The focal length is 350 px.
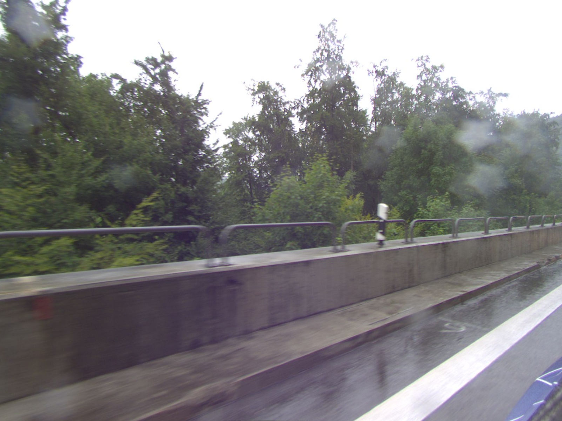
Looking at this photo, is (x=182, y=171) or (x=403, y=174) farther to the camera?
(x=403, y=174)

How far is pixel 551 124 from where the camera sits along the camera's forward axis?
5949 centimetres

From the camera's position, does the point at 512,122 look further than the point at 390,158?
Yes

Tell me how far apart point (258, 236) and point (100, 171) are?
9.37 metres

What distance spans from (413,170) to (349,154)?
9846 mm

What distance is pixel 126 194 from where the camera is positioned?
1533 centimetres

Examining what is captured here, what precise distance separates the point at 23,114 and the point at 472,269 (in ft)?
56.2

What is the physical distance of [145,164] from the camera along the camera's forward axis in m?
14.5

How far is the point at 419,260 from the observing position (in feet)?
20.3

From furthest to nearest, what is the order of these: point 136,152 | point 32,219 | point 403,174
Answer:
point 403,174 > point 136,152 > point 32,219

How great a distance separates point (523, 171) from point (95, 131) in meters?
33.2

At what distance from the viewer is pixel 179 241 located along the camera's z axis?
52.3ft

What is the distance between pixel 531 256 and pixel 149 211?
42.6ft

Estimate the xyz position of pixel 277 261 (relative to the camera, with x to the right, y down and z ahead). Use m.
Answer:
(-0.18, 2.07, 14.81)

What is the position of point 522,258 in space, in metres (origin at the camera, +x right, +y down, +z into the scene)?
(6.74, 1.28, 10.04)

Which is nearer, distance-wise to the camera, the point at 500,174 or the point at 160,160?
the point at 160,160

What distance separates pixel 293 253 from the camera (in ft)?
52.0

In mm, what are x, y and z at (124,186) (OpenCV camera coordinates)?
(-6420, -939, 14045)

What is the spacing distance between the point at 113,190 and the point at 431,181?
19.9m

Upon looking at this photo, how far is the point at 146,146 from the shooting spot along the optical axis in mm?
15191

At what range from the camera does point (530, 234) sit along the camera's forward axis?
36.3ft

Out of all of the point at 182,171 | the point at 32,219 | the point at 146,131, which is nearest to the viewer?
the point at 32,219

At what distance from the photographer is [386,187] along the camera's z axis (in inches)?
1056
